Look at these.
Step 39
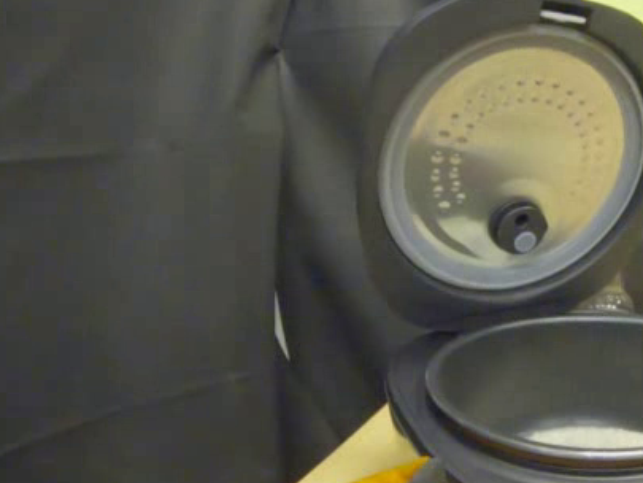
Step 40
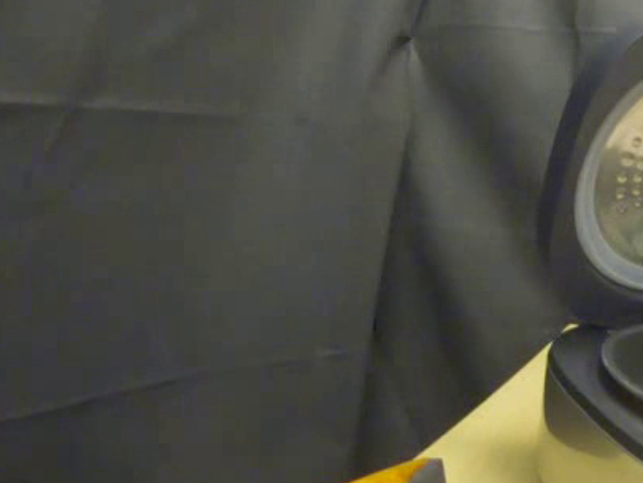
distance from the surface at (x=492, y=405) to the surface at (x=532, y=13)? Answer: about 73.8 centimetres
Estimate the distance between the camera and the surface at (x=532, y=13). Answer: about 76.4 centimetres
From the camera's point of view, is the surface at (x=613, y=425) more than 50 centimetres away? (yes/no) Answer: no
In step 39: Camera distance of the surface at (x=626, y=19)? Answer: about 26.5 centimetres
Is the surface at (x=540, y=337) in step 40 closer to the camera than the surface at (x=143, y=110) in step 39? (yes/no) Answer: no
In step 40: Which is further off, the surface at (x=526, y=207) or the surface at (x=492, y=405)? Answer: the surface at (x=526, y=207)
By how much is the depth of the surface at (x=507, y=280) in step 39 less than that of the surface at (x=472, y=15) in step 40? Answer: 43.6 centimetres
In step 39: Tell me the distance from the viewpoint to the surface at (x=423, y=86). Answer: about 29.1 centimetres
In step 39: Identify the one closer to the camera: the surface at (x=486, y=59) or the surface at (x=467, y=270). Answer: the surface at (x=486, y=59)
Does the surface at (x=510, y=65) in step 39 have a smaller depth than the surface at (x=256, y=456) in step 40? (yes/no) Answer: yes
